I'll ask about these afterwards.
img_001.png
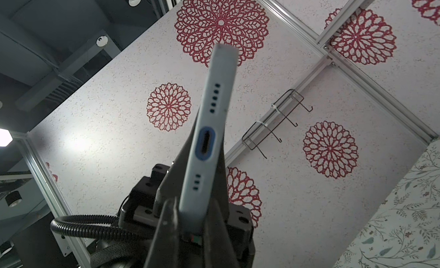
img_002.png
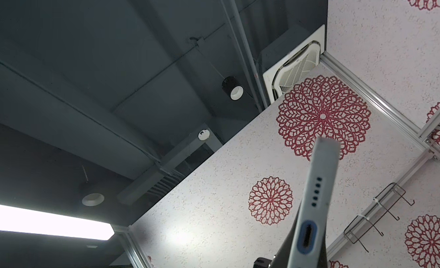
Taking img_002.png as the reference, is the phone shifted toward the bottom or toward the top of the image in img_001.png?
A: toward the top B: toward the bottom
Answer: A
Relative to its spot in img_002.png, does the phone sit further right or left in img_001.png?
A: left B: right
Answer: A
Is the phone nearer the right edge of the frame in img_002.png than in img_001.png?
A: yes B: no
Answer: A
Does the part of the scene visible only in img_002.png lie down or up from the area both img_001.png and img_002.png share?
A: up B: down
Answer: A
